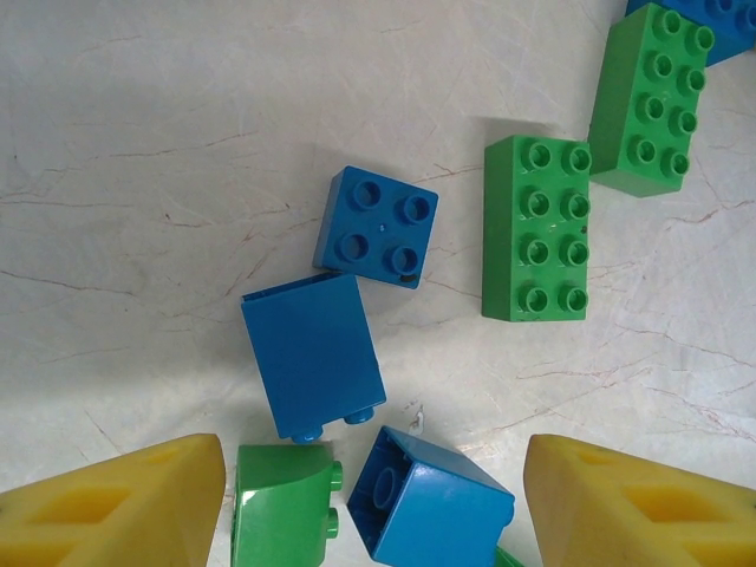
the green lego near column 652, row 82 offset from the jaw tips along pointing direction (inches): 4.7
the blue lego near column 308, row 330 lateral side vs the fingertips: left
fingers to the blue lego near column 308, row 330 forward along the gripper's pointing direction (inches): 1.6
the blue brick near column 373, row 236 depth estimate (inches): 5.6
fingertip centering move for the green lego near column 652, row 82 (inches; use signs: + is right and up): (4.1, 2.6)
the blue brick near column 373, row 236 vertical displacement from end effector boresight, wrist camera (inches; use signs: + is up): 0.9
